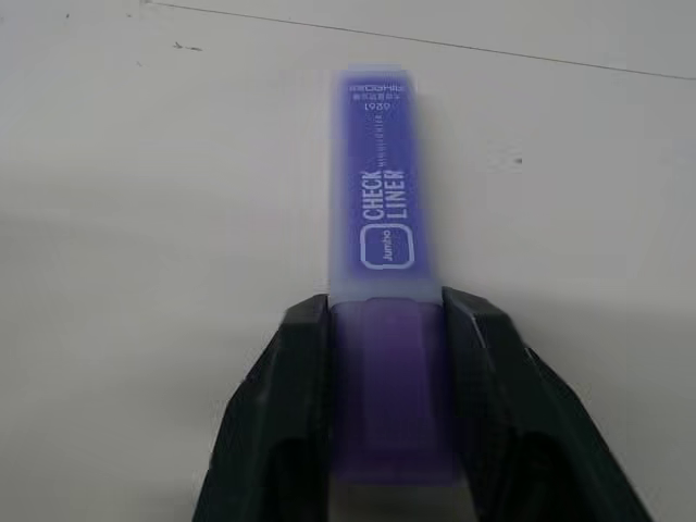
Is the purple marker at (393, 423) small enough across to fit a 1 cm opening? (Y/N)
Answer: N.
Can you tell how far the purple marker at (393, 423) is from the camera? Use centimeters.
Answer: Roughly 8 cm from the viewpoint.
